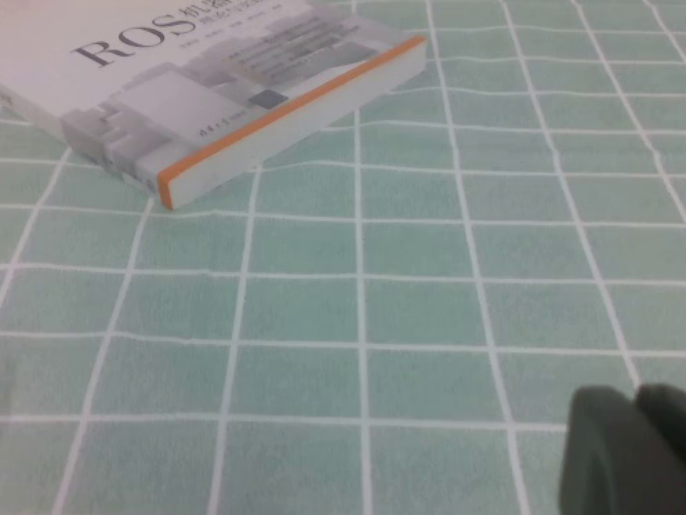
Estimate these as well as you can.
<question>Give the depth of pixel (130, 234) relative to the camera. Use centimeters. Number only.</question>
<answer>34.9</answer>
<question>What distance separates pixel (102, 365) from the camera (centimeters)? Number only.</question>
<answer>28.9</answer>
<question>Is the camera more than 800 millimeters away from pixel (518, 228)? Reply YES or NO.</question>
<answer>NO</answer>
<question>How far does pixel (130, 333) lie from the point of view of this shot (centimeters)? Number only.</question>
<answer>30.2</answer>
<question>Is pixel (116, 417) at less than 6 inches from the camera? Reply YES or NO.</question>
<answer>NO</answer>
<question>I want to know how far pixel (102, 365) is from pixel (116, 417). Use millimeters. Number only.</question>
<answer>26</answer>
